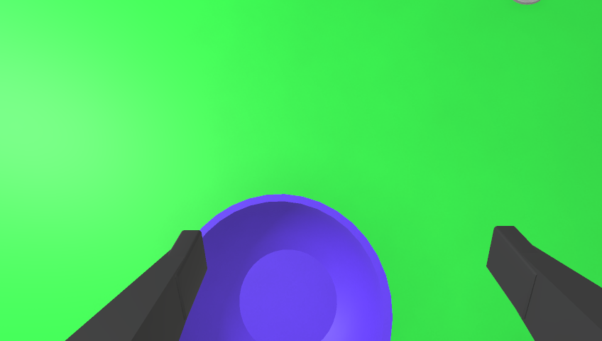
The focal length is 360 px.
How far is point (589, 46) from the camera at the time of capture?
0.18 meters

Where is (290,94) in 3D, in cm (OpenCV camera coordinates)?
(-0.5, -4.0, 19.2)

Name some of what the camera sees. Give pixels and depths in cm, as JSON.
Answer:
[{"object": "bowl", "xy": [288, 276], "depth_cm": 16.6}]

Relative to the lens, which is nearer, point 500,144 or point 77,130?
point 500,144

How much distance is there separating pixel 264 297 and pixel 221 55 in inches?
5.14

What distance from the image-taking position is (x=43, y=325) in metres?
0.18

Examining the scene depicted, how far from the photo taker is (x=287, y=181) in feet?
0.59

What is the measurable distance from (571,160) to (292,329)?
14.6 cm

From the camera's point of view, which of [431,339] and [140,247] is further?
[140,247]

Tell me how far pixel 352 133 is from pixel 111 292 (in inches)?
5.60

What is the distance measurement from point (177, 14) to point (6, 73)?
0.11 metres

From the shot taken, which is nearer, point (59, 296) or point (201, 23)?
point (59, 296)

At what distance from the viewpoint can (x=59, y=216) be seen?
0.19 metres

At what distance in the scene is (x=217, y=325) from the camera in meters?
0.16

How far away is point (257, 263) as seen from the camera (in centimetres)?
16.9

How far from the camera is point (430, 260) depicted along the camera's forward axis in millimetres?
163

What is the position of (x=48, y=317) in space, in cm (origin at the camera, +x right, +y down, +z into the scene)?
(-12.5, 7.3, 18.1)

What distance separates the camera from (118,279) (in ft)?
0.59
